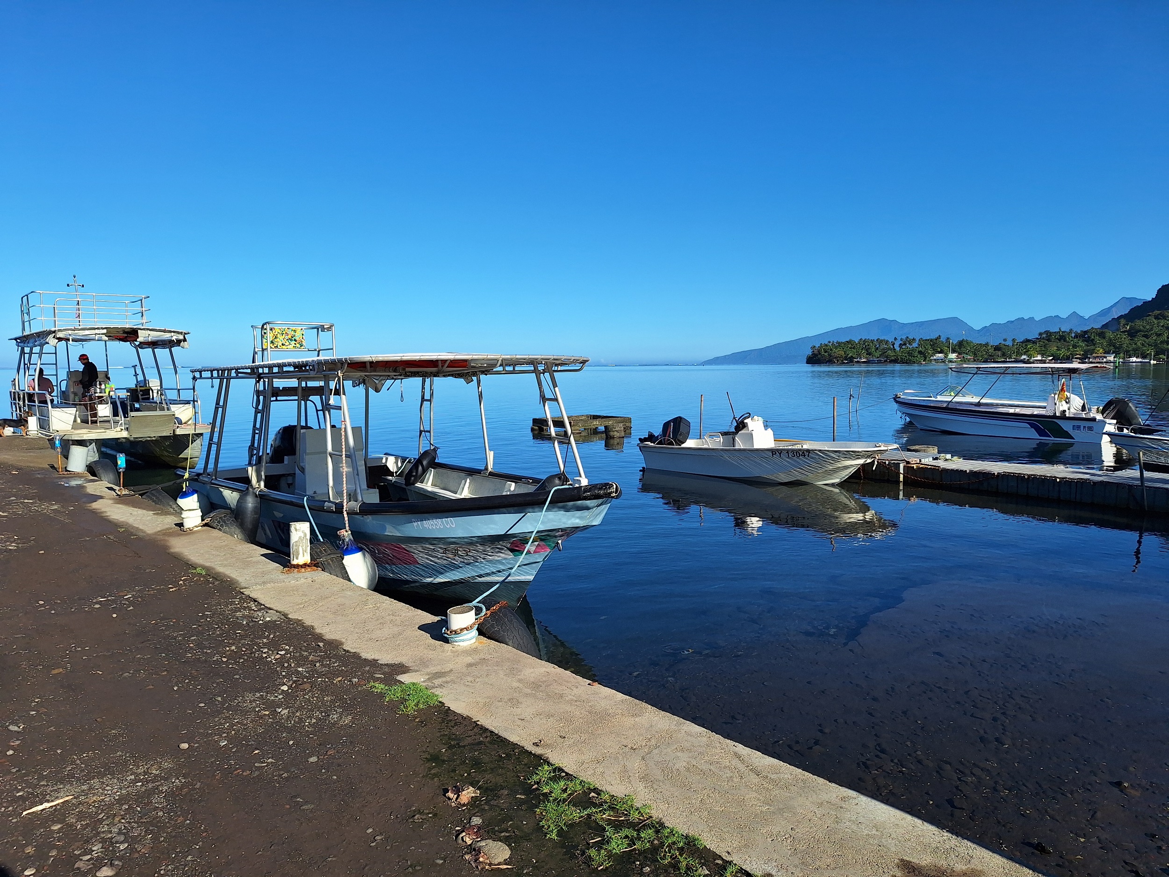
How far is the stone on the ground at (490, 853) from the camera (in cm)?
376.0
